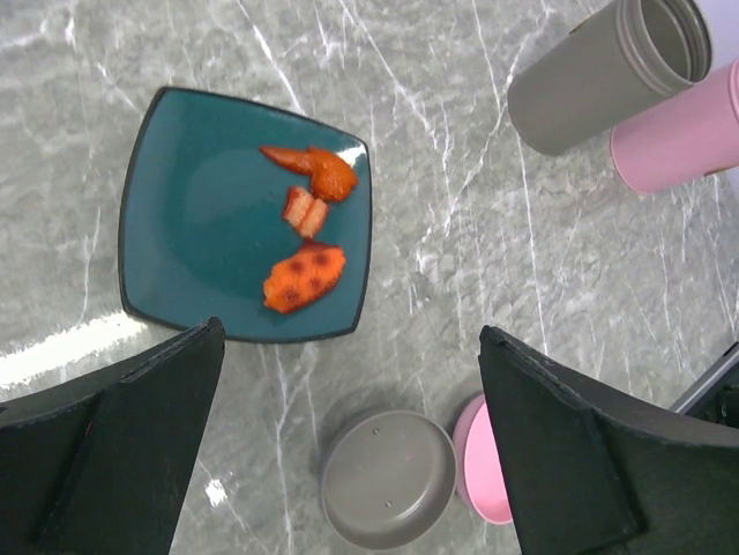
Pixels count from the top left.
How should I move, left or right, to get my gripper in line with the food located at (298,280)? Left.
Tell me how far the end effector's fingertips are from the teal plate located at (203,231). 8.8 inches.
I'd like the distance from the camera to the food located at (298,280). 13.4 inches.
